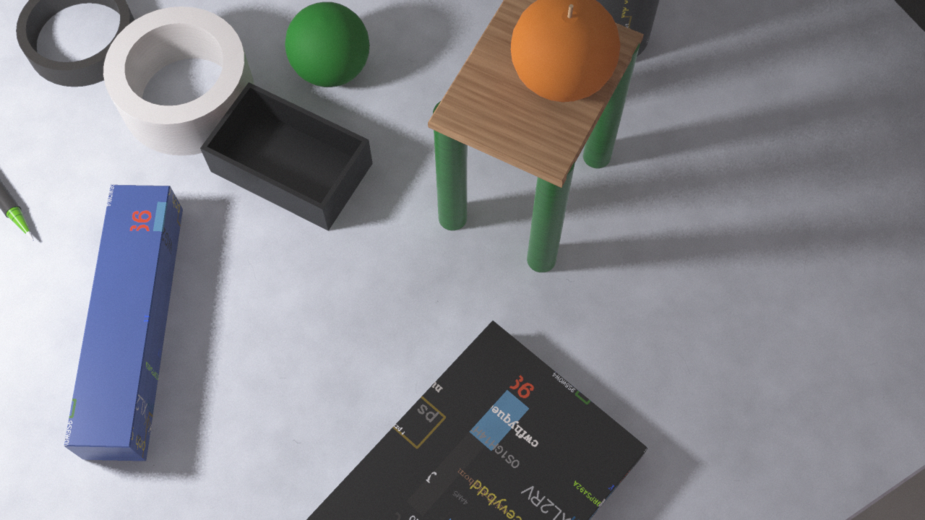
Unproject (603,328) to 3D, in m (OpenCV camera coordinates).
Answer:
(0.103, 0.051, 0.782)

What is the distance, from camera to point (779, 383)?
2.510 feet

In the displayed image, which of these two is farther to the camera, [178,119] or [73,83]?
[73,83]

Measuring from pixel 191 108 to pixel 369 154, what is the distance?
13.8 centimetres

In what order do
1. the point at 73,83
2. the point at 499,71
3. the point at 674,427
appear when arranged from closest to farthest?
the point at 499,71 → the point at 674,427 → the point at 73,83

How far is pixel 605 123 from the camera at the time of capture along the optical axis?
2.539 ft

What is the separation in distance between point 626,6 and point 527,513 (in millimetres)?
381

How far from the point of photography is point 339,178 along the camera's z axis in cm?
79.2

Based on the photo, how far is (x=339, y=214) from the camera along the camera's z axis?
0.82m

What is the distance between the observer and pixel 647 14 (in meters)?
0.82

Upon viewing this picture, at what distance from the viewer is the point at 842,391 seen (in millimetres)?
763

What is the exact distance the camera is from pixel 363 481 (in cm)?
71.5

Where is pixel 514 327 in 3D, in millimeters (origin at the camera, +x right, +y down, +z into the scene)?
(38, 50, 783)

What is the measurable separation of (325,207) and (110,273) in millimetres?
159

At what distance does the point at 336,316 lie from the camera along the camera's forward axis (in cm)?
78.7

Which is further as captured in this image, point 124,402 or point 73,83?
point 73,83

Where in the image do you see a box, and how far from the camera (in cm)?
(125, 325), 74.1 cm

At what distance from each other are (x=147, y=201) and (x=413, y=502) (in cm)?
29.4
